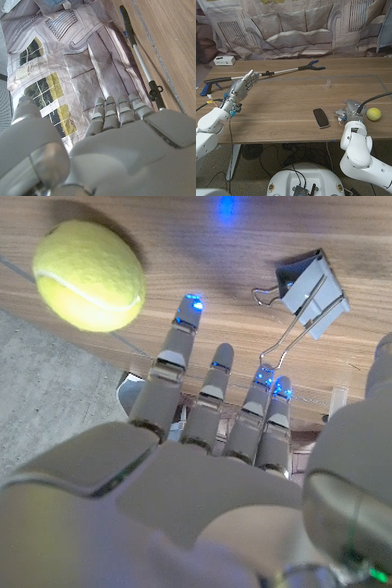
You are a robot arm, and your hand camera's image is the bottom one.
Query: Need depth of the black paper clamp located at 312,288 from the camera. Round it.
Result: Maybe 15 cm.
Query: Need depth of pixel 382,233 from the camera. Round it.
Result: Maybe 11 cm.
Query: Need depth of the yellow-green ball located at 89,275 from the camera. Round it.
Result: Maybe 17 cm.
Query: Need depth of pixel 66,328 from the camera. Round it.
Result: Maybe 52 cm.
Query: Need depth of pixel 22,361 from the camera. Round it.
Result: Maybe 59 cm.
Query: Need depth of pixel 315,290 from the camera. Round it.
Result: Maybe 15 cm.
